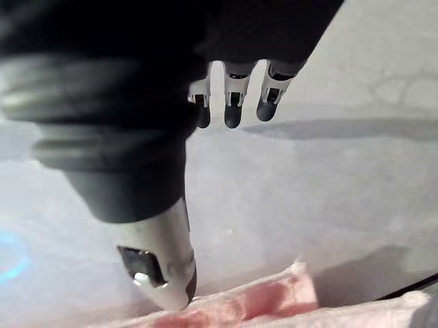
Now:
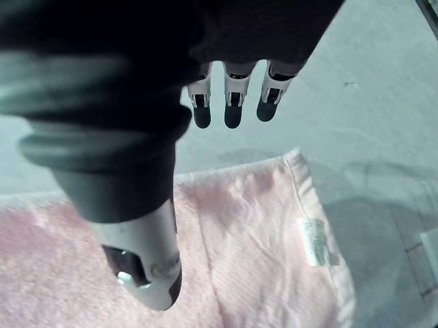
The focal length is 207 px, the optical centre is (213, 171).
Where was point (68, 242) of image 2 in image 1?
hidden
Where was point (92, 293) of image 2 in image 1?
hidden
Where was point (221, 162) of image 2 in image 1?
hidden
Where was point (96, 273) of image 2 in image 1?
hidden
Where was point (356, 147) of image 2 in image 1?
[426, 87]
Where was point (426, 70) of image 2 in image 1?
out of view
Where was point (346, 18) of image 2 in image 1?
out of view
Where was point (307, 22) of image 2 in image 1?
on the gripper
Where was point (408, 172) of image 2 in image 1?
out of view
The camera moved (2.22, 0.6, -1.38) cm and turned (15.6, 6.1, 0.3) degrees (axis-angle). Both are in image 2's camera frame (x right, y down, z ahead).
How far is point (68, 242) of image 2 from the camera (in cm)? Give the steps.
Same point in image 1: hidden, so can't triangulate
Depth by eye ≈ 17.7 cm
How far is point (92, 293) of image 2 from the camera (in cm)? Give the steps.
Same point in image 1: hidden, so can't triangulate
Depth by eye ≈ 17.2 cm
